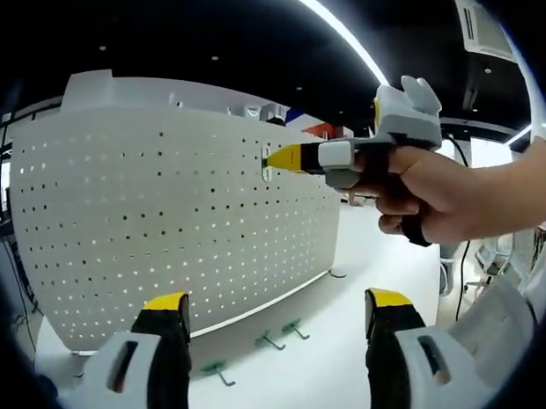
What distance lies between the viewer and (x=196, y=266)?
0.26m

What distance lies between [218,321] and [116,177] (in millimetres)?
296

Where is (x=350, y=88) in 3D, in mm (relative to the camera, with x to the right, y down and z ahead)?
(1505, -2273, 2883)

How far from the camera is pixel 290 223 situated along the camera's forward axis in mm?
378

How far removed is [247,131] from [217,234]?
0.17m

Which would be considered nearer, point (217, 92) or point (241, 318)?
point (241, 318)

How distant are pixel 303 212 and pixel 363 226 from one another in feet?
2.63

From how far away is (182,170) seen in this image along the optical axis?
22.5 cm

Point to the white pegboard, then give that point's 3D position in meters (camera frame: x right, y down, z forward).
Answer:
(167,222), at (-0.140, 0.024, 0.220)

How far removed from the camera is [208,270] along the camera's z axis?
268 millimetres

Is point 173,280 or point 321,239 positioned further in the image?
point 321,239

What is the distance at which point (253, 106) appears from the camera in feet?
8.22

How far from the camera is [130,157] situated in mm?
175

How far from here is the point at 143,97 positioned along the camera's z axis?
1.81m

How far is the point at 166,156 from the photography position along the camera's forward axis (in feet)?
0.68

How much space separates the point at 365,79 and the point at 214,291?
3.77m

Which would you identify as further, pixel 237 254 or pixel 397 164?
pixel 237 254

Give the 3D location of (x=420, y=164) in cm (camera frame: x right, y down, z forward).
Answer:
(11.4, -3.1, 10.8)
